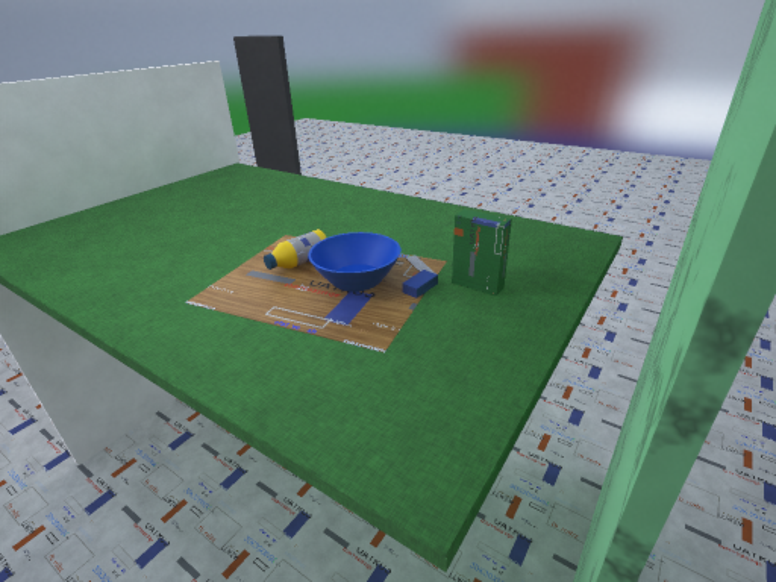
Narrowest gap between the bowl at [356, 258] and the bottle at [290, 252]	33 mm
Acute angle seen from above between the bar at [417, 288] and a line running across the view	49°
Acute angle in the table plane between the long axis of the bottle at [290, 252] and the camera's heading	49°
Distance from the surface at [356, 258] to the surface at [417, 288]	176 mm
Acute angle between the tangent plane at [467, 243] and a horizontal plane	90°
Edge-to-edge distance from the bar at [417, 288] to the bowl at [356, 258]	34 mm
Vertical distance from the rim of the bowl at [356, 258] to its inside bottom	54 mm
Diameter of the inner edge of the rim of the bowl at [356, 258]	164 mm
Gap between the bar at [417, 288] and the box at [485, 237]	27 mm
